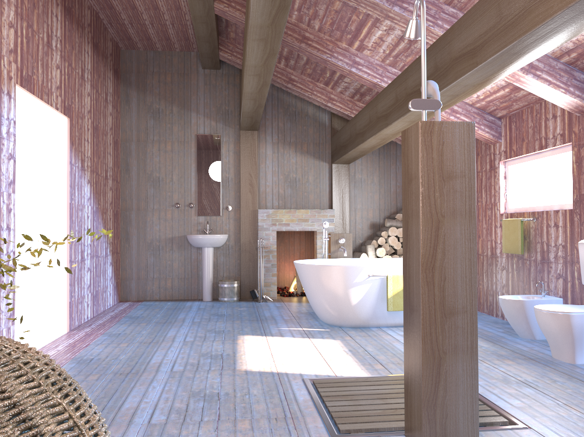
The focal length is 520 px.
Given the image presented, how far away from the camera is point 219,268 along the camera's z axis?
7.56 metres

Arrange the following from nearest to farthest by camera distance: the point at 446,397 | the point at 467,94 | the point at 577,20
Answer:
the point at 446,397 < the point at 577,20 < the point at 467,94

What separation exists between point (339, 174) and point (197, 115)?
2.27 meters

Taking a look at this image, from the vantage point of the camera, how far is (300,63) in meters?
6.67

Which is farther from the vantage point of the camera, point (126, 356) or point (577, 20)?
point (126, 356)

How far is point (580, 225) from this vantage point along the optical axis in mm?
4383

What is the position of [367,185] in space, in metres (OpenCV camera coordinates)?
(1.14, -0.50, 7.84)

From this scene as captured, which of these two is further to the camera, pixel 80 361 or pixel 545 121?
pixel 545 121

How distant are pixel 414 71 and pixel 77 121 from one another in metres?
3.52

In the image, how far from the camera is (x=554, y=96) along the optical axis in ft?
14.0

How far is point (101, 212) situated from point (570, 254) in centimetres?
517

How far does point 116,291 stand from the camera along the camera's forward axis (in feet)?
23.5

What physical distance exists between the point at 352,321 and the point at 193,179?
352cm

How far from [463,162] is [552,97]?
256cm

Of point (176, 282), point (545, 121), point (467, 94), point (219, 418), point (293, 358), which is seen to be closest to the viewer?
point (219, 418)

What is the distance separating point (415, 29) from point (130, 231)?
570 centimetres

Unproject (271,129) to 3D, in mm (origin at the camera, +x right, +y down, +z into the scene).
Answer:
(-313, -1322, 7693)

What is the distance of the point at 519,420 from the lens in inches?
106

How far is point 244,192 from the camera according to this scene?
753 cm

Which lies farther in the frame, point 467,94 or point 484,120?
point 484,120

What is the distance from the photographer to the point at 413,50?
5.03 m

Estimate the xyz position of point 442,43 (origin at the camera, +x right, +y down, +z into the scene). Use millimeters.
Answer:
(1064, -1243, 3663)

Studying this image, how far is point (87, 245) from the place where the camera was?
19.0 feet
